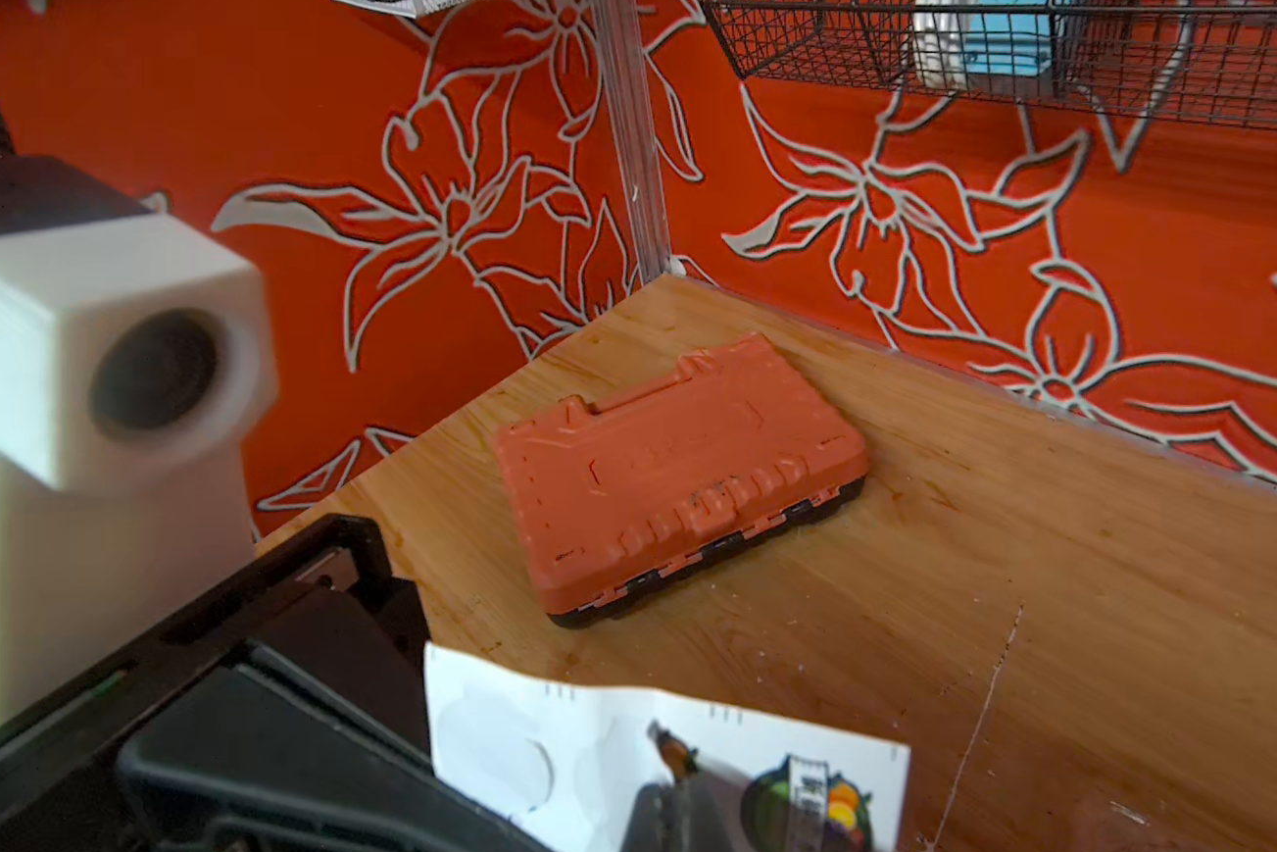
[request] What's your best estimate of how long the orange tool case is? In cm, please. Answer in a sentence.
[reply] I'd put the orange tool case at 26.3 centimetres.
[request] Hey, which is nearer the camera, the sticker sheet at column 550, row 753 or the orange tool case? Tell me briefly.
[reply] Should be the sticker sheet.
